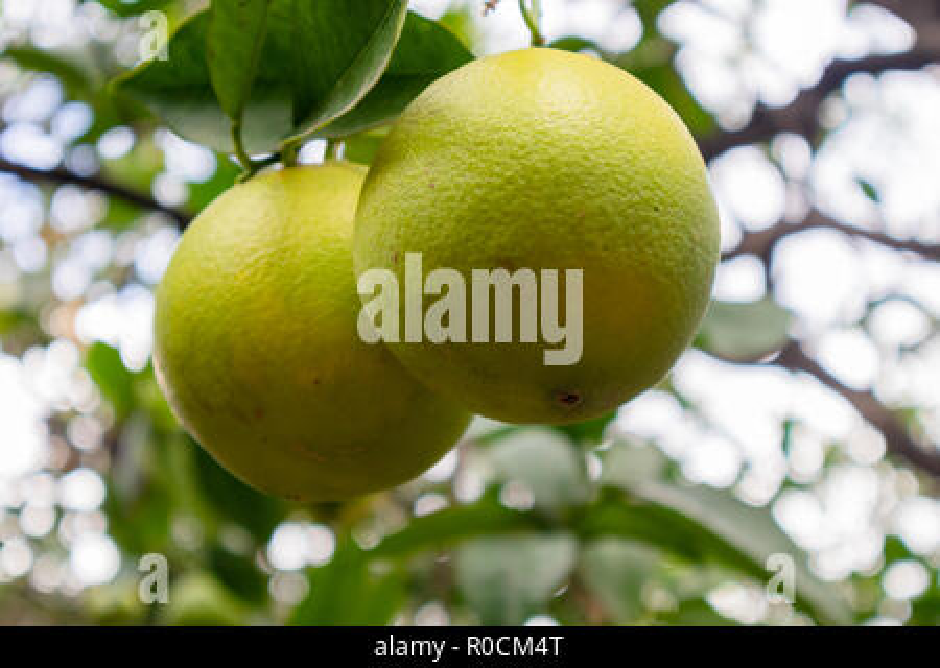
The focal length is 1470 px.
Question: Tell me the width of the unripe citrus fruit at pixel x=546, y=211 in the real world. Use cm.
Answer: Approx. 7.5 cm

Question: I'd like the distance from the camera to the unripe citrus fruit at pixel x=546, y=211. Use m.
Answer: Approx. 0.293 m

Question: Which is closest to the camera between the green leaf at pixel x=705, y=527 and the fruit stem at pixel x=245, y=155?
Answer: The fruit stem

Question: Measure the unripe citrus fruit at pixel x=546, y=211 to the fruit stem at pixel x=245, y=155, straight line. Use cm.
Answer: Approx. 8.8 cm

